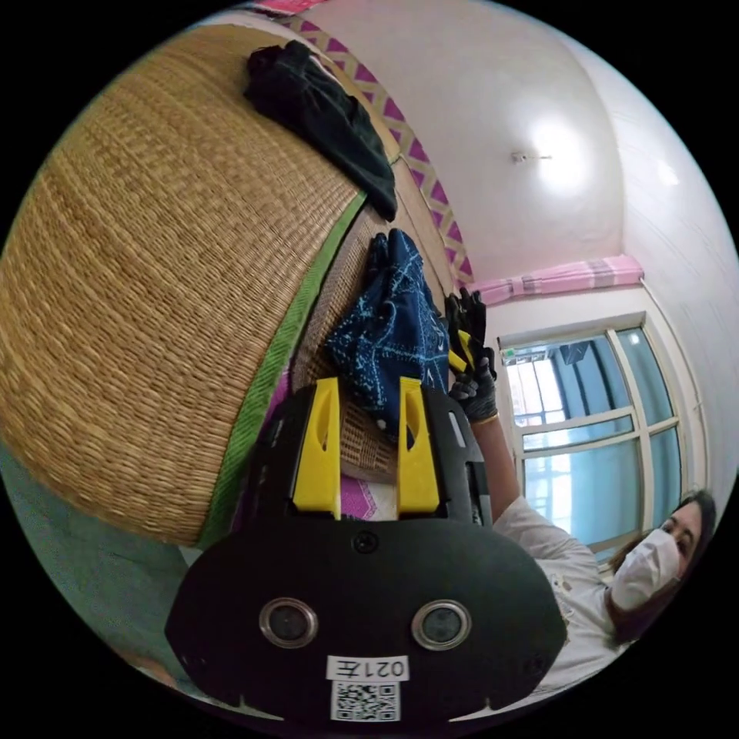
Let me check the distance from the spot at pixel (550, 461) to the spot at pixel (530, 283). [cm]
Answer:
The straight-line distance between the spot at pixel (550, 461) and the spot at pixel (530, 283) is 159.9 cm.
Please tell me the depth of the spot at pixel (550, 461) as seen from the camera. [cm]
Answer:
Relative to the camera, the spot at pixel (550, 461) sits at a depth of 126.3 cm.
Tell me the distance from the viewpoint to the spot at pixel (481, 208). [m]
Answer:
The camera sees the spot at pixel (481, 208) at a depth of 1.399 m.
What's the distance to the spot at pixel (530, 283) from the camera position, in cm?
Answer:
The estimated depth of the spot at pixel (530, 283) from the camera is 164.4 cm.
